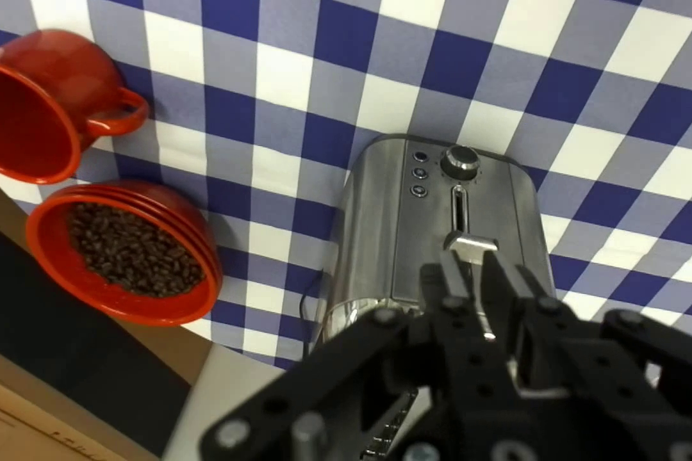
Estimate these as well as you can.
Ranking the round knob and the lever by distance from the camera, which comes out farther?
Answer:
round knob
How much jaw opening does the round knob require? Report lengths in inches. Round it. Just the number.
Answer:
1
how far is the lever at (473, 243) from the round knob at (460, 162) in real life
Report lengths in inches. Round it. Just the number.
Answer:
3
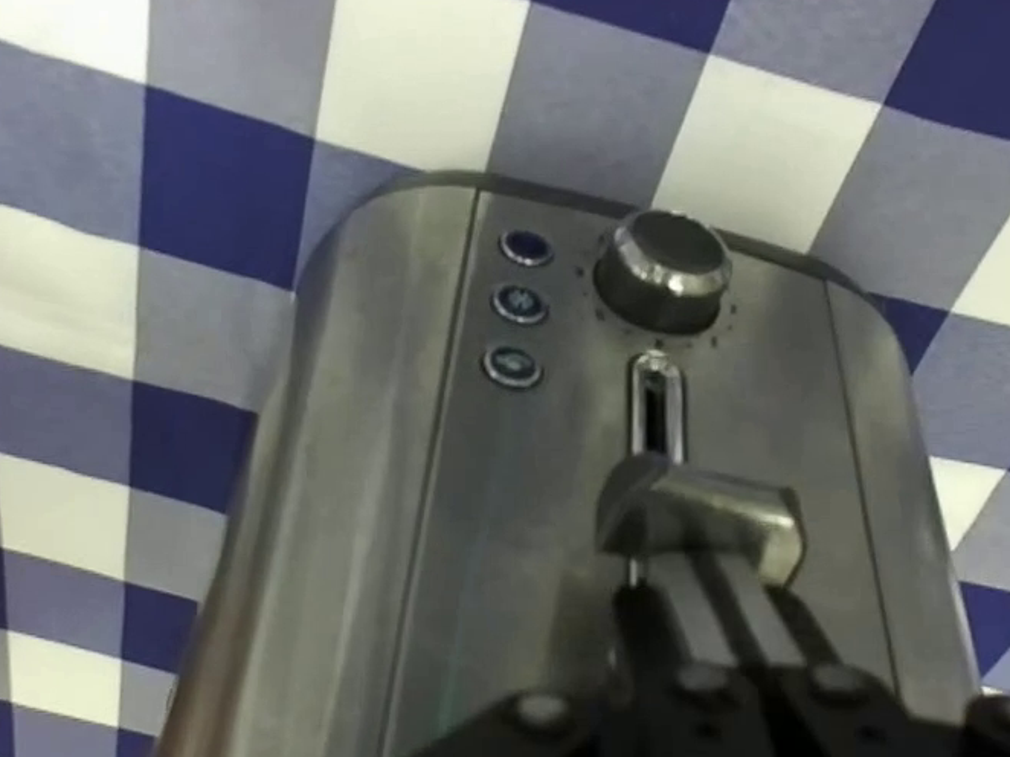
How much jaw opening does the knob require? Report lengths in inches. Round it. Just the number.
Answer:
1
